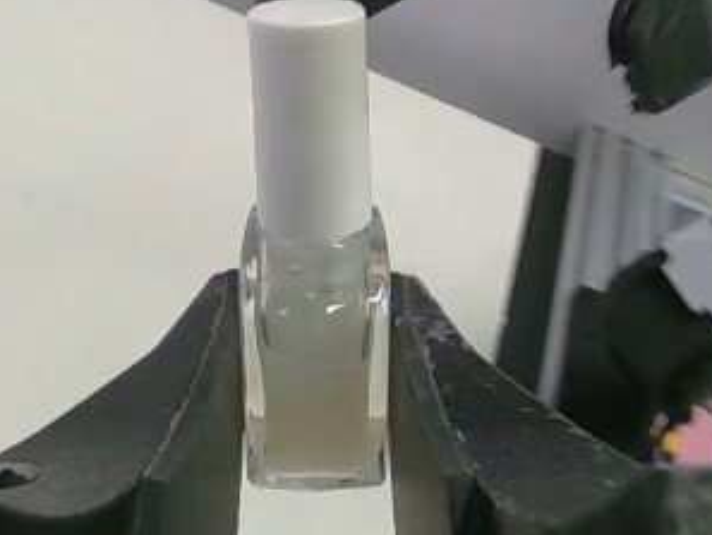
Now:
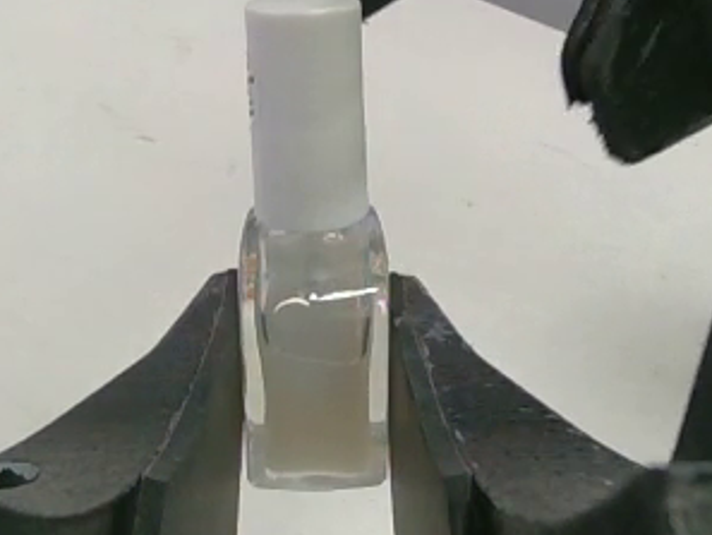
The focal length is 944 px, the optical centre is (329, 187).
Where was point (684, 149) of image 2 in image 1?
[466, 176]
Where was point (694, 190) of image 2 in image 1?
[477, 214]
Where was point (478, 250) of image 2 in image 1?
hidden
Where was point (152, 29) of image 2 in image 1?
out of view
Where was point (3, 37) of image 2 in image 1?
out of view
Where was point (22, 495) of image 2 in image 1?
on the gripper
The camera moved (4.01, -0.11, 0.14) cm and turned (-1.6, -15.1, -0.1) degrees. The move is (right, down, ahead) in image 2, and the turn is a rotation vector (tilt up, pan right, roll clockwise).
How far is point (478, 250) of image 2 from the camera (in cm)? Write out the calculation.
Match in image 1: hidden, so can't triangulate
Depth by eye ≈ 65.5 cm
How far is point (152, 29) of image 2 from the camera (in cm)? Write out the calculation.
Match in image 1: out of view, so can't triangulate
Depth by eye ≈ 77.1 cm
